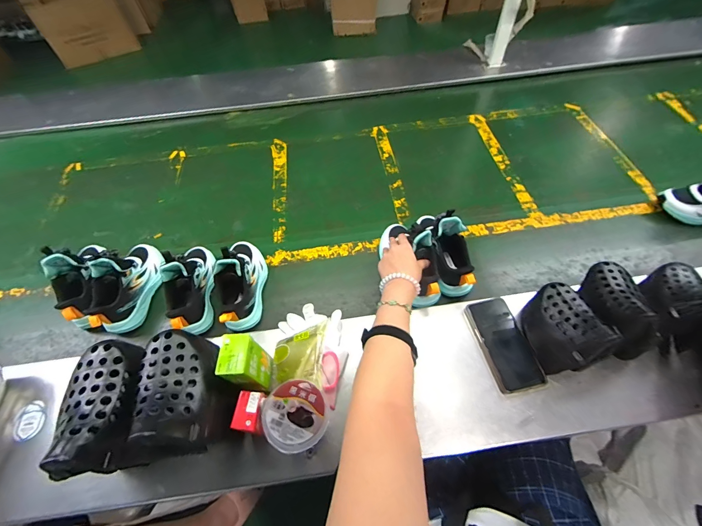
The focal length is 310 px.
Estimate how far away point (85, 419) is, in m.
0.351
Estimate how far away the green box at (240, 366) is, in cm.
46.8
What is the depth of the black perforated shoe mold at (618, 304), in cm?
49.5
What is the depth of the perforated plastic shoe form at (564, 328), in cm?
50.0
